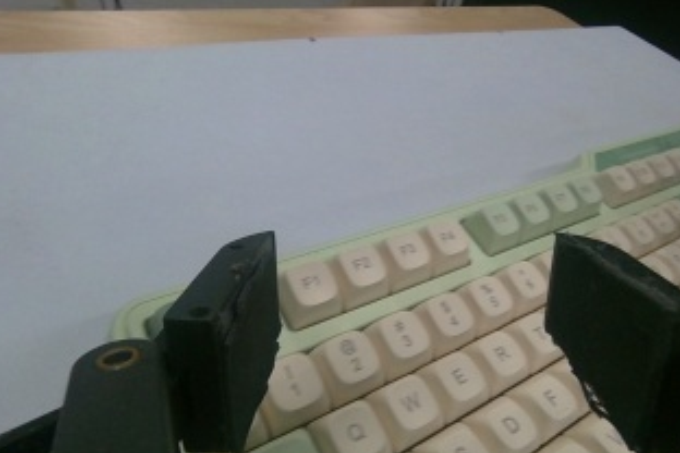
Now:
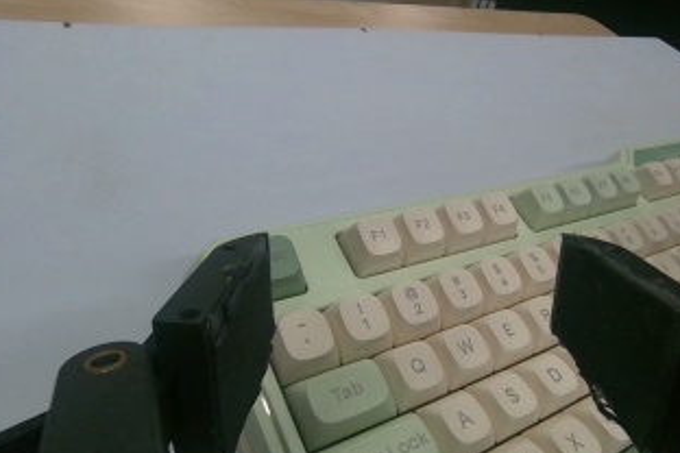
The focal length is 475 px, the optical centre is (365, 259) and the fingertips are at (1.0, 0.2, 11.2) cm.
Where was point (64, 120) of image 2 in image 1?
out of view
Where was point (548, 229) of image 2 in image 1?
[504, 252]
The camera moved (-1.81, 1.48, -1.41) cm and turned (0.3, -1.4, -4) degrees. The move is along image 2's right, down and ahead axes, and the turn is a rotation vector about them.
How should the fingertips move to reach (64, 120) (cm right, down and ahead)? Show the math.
In image 1: out of view, so can't triangulate
Depth ~ 21.8 cm
Right of the camera ~ -14.0 cm
Down from the camera ~ -6.4 cm
Offset = (right, down, depth) - fingertips = (-14.0, -6.4, 21.8) - (1.0, 0.2, 11.2) = (-15.0, -6.6, 10.6) cm
Between the fingers? no
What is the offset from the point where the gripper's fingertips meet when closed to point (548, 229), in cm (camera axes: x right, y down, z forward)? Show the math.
In image 1: (504, 252)
Lens distortion: small
Without the rotation = (504, 252) rotated by (-0.3, 1.4, 4) degrees = (517, 265)
Disparity in y = 265 - 229 = 36 px
Pixels from centre = 265 - 259 = 6 px
Depth = (focal length * move down - pixels from centre * move ahead) / disparity = (475 * 1.48 - 6 * (-1.41)) / 36 = (703 - (-8.46)) / 36 = 711.46 / 36 = 19.8 cm
Right of the camera = (x - centre x) * depth / focal length = (548 - 365) * 19.8 / 475 = 7.6 cm
Down from the camera = (y - centre y) * depth / focal length = (229 - 259) * 19.8 / 475 = -1.3 cm
Offset = (right, down, depth) - fingertips = (7.6, -1.3, 19.8) - (1.0, 0.2, 11.2) = (6.6, -1.5, 8.6) cm
Between the fingers? no
